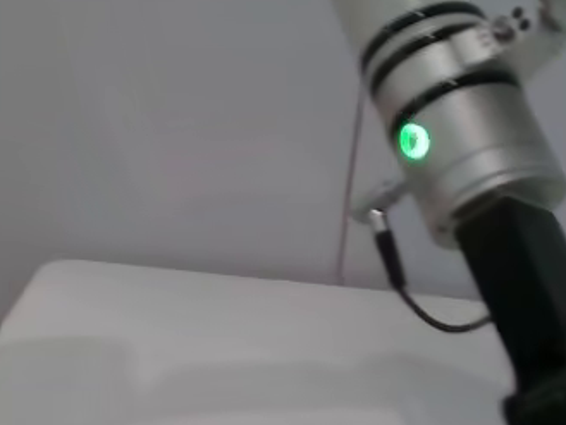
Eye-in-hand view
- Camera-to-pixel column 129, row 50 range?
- 742 mm
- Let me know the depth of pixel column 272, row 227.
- 788 mm
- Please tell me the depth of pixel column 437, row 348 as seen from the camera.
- 704 mm
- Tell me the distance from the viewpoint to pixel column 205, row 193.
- 778 mm
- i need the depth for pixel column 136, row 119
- 758 mm
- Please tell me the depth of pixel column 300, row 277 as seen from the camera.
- 800 mm
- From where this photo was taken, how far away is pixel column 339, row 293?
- 777 mm
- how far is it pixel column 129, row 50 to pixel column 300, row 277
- 214 mm
